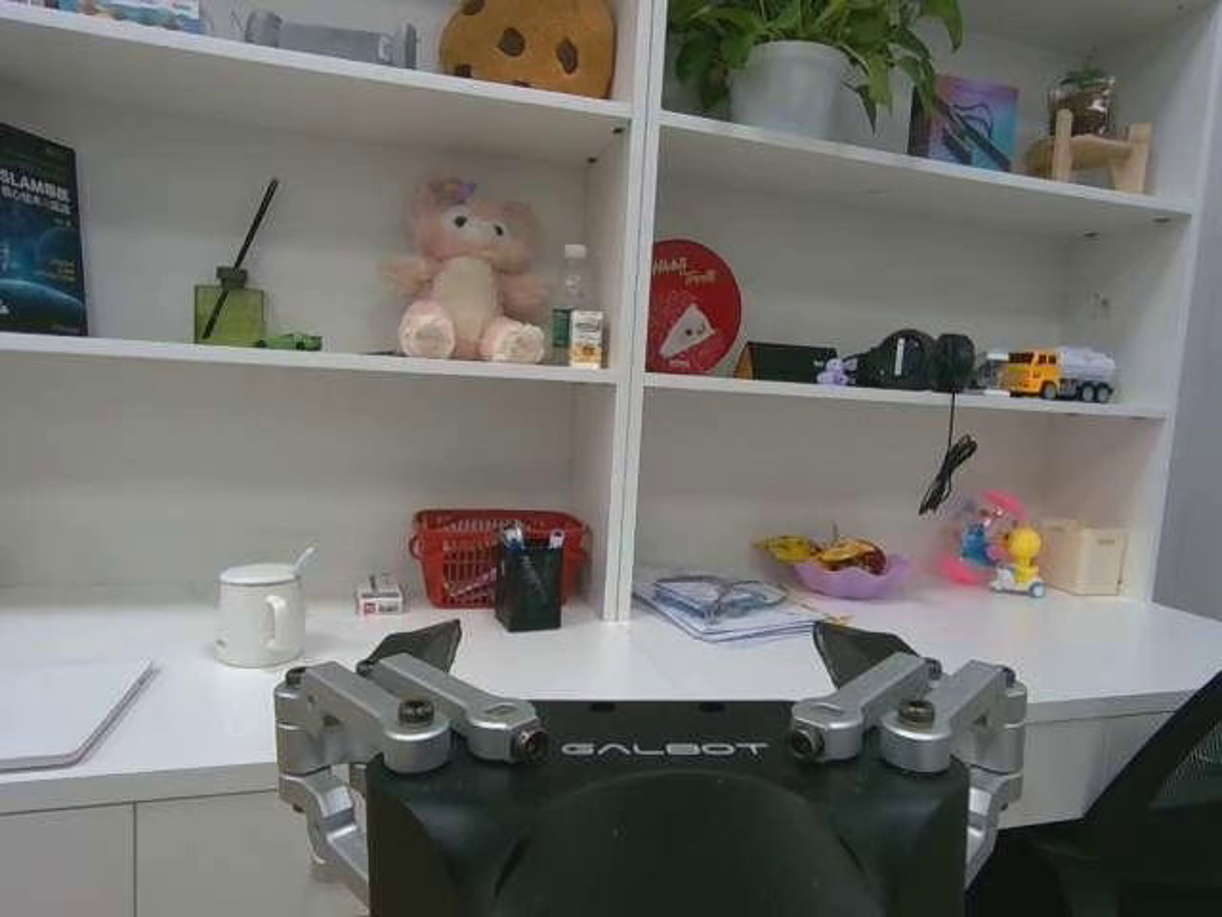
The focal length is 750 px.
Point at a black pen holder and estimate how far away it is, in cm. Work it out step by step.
Position in the image: (527, 574)
Edge pixels: (528, 543), (528, 631)
Span in pixels = 631 - 543 = 88 px
Physical span ≈ 11.6 cm
Depth = focal length · physical span / span in pixels = 750 · 11.6 / 88 = 98.9 cm
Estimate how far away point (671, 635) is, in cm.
99.6
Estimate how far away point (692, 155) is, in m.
1.10
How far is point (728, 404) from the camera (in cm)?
130.9
